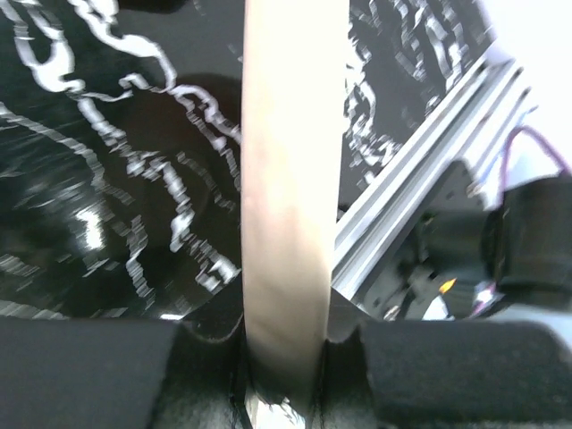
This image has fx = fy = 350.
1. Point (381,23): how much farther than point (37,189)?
146mm
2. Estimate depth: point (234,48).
232mm
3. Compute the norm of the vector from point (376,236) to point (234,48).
186mm
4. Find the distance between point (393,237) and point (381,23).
195mm
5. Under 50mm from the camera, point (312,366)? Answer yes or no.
no
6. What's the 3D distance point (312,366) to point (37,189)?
171mm
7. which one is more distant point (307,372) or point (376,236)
point (376,236)
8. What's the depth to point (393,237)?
309mm
